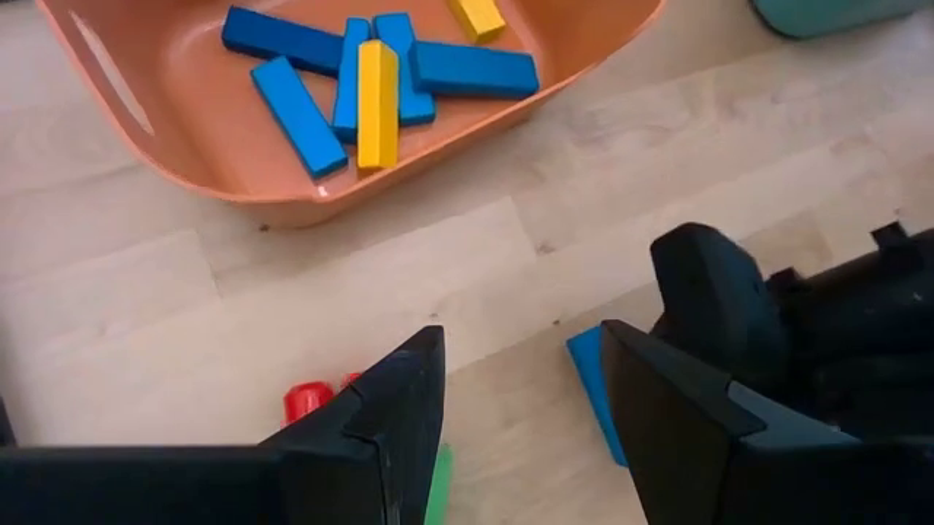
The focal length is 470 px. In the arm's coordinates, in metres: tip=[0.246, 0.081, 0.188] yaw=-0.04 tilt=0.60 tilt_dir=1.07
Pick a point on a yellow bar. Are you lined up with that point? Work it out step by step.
Yellow bar: at (377, 94)
Where the gripper would land if lowered straight down: (396, 352)
Error right in the image: about -0.021 m
Error up in the image: about 0.151 m
Image right, in the arm's axes = (cos(yaw), sin(yaw)) = (cos(-0.04), sin(-0.04)) = (0.999, -0.040)
Image up, in the arm's axes = (-sin(yaw), cos(yaw)) = (0.040, 0.999)
Move = error right * image right + error up * image up = -0.021 * (0.999, -0.040) + 0.151 * (0.040, 0.999) = (-0.015, 0.152) m
Goal = tip + move = (0.246, 0.081) + (-0.015, 0.152) = (0.231, 0.233) m
Length of the move = sqrt((-0.015)^2 + 0.152^2) = 0.153 m
Lined up (within 0.02 m)? 0.153 >= 0.02, so no
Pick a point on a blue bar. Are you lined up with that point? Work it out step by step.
Blue bar: at (278, 80)
Where the gripper would land if lowered straight down: (396, 352)
Error right in the image: about -0.079 m
Error up in the image: about 0.162 m
Image right, in the arm's axes = (cos(yaw), sin(yaw)) = (cos(-0.04), sin(-0.04)) = (0.999, -0.040)
Image up, in the arm's axes = (-sin(yaw), cos(yaw)) = (0.040, 0.999)
Move = error right * image right + error up * image up = -0.079 * (0.999, -0.040) + 0.162 * (0.040, 0.999) = (-0.072, 0.165) m
Goal = tip + move = (0.246, 0.081) + (-0.072, 0.165) = (0.174, 0.246) m
Length of the move = sqrt((-0.072)^2 + 0.165^2) = 0.180 m
Lined up (within 0.02 m)? 0.180 >= 0.02, so no
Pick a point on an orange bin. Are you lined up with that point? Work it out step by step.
Orange bin: at (170, 82)
Where the gripper would land if lowered straight down: (396, 352)
Error right in the image: about -0.140 m
Error up in the image: about 0.158 m
Image right, in the arm's axes = (cos(yaw), sin(yaw)) = (cos(-0.04), sin(-0.04)) = (0.999, -0.040)
Image up, in the arm's axes = (-sin(yaw), cos(yaw)) = (0.040, 0.999)
Move = error right * image right + error up * image up = -0.140 * (0.999, -0.040) + 0.158 * (0.040, 0.999) = (-0.134, 0.163) m
Goal = tip + move = (0.246, 0.081) + (-0.134, 0.163) = (0.112, 0.244) m
Length of the move = sqrt((-0.134)^2 + 0.163^2) = 0.211 m
Lined up (within 0.02 m)? 0.211 >= 0.02, so no
